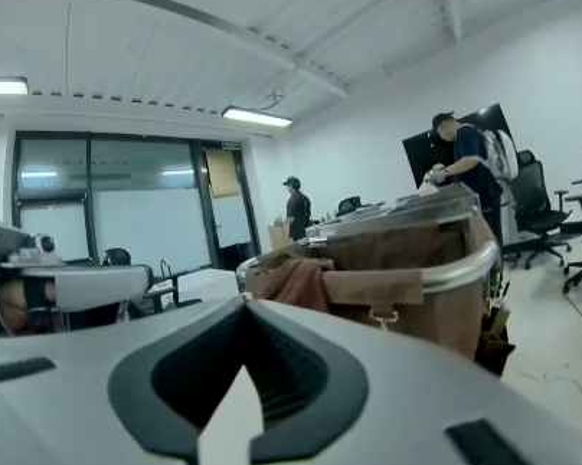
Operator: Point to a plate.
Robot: Not in frame.
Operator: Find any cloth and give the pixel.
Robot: (297, 277)
